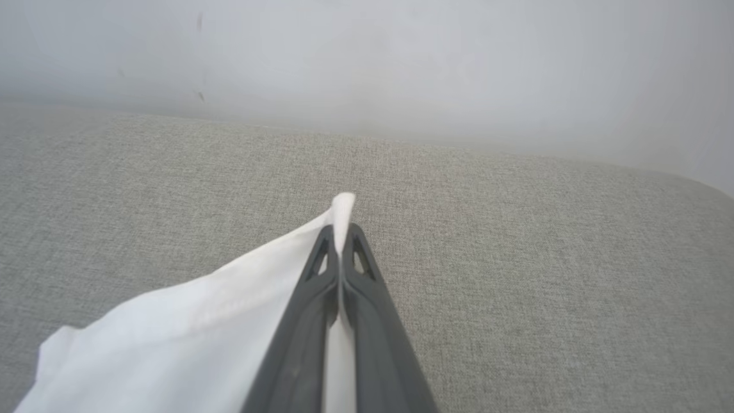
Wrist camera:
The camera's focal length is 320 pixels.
**What depth would a depth sensor at the camera report for the pale wall at (351, 47)? A rough figure will do. Spell it out.**
thirteen inches

**Estimate the distance that separates pixel (604, 312) and the pale wall at (351, 47). A rough figure will do. Spell it out.**
twelve inches

**Does pixel (637, 221) lie beyond 4 inches of the camera?**
yes

